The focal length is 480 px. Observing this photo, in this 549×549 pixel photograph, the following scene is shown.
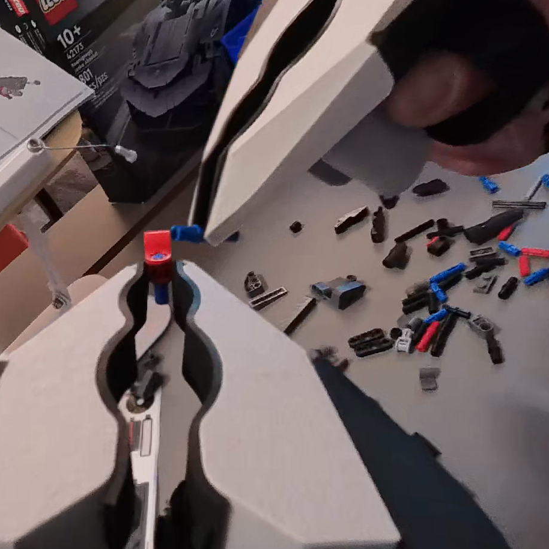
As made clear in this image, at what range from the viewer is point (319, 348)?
1.172 ft

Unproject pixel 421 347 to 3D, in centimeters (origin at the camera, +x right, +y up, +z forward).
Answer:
(8.7, -4.9, 33.3)

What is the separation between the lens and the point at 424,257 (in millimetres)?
395

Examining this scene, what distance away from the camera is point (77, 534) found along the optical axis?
2.37 inches

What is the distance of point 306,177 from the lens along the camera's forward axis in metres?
0.520

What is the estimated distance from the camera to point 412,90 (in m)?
0.149

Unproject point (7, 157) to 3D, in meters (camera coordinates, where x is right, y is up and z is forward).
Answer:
(-0.198, 0.087, 0.332)

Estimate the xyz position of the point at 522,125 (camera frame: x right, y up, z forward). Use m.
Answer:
(0.081, 0.049, 0.197)

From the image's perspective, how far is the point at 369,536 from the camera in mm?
66

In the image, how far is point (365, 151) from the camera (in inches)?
6.34

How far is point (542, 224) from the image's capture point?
1.267 feet

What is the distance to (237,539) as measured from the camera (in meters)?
0.066
